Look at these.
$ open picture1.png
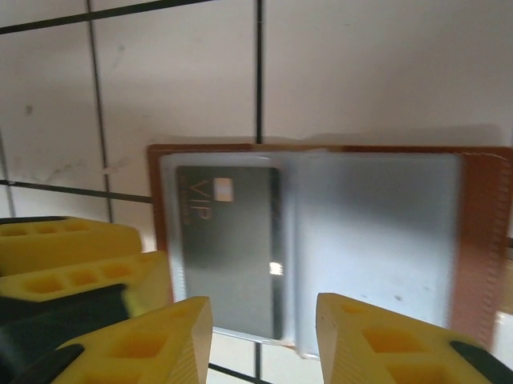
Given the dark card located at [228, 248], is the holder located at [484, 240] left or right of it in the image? right
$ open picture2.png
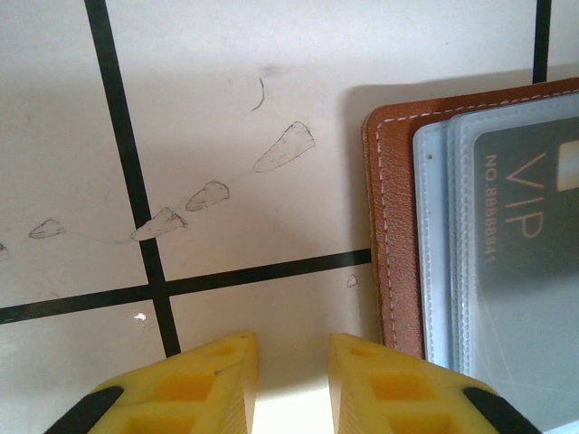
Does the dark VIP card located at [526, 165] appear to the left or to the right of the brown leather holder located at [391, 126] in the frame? right
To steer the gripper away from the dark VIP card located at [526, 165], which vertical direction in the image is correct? down
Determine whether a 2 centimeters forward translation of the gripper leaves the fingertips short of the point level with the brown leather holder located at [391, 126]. No
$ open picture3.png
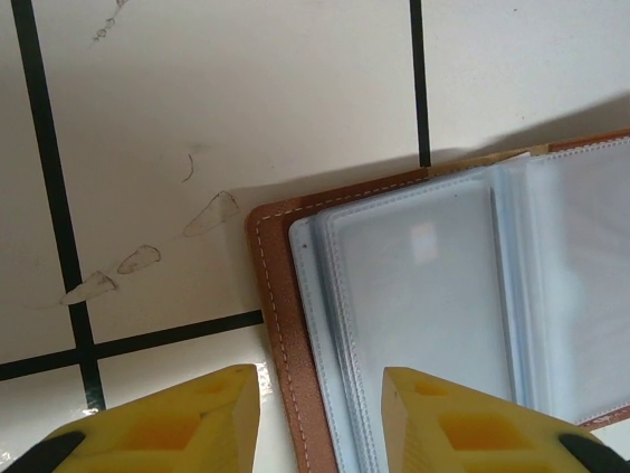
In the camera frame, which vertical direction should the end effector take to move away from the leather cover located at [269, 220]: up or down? down
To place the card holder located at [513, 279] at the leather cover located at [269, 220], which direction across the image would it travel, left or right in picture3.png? left
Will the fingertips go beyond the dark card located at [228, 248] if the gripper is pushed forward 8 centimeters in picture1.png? Yes
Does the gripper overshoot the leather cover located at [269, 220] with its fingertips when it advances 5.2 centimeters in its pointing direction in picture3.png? Yes
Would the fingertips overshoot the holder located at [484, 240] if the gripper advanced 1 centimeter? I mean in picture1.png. No
